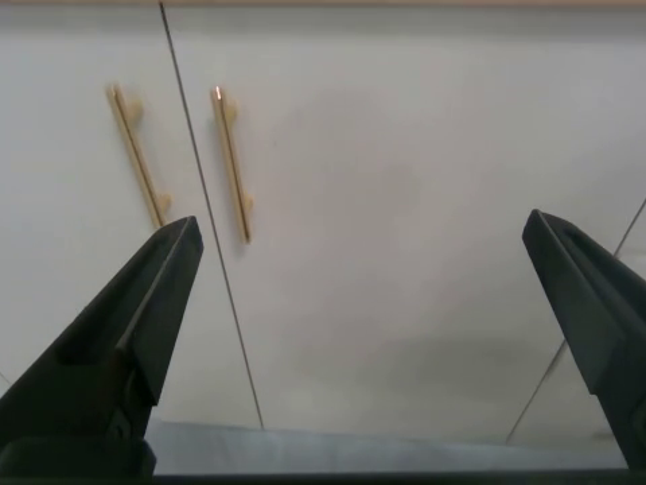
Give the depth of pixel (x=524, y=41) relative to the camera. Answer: 0.29 metres
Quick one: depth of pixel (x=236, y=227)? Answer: 0.44 metres
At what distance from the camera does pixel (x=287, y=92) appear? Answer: 0.34 metres
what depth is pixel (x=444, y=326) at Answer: 0.52 metres
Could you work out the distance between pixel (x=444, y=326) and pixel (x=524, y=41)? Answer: 0.33 metres
